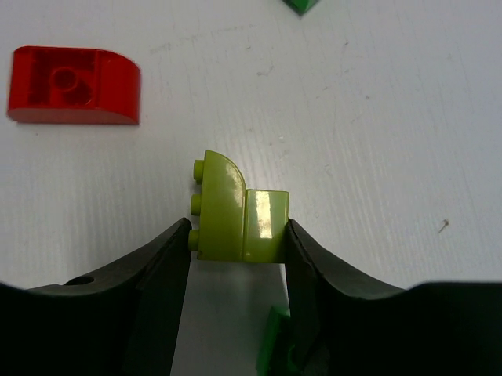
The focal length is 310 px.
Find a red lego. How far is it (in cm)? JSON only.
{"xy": [60, 84], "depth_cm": 14.6}
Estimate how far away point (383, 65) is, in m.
0.191
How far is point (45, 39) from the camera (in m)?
0.169
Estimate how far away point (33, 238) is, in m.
0.153
